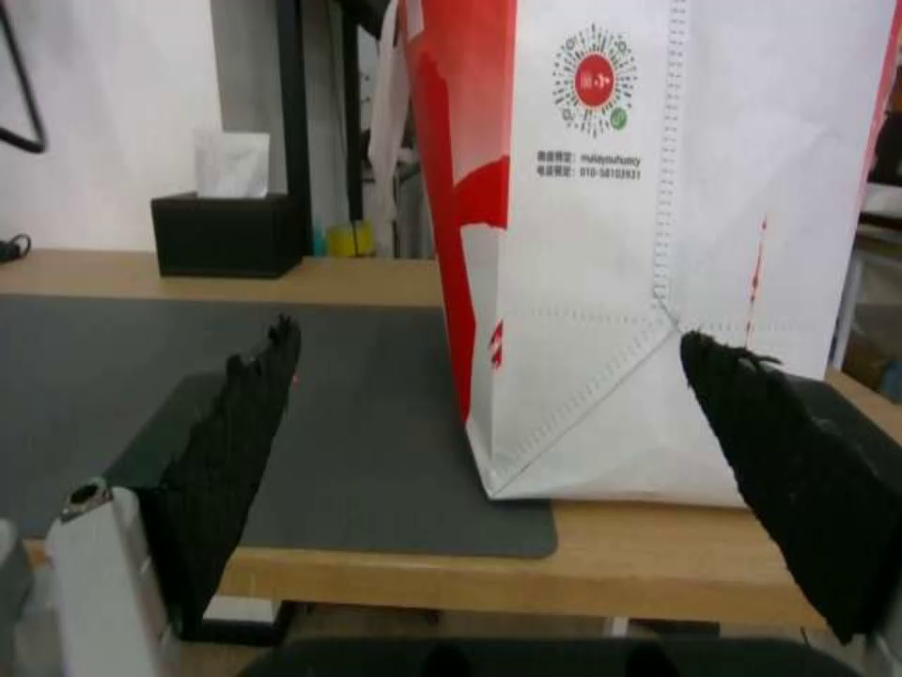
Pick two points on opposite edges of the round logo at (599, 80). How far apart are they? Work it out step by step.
Actual size ≈ 4.4 cm
Opposite edges: (553, 80), (635, 80)
Size in the image = 635 - 553 = 82 px
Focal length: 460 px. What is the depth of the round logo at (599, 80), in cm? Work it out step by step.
Depth = focal length × actual size / size in the image = 460 × 4.4 / 82 = 24.7 cm
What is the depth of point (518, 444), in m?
0.29
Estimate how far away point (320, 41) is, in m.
1.14
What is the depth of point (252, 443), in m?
0.10
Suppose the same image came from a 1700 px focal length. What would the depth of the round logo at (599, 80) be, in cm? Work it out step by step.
Depth = focal length × actual size / size in the image = 1700 × 4.4 / 82 = 91.2 cm
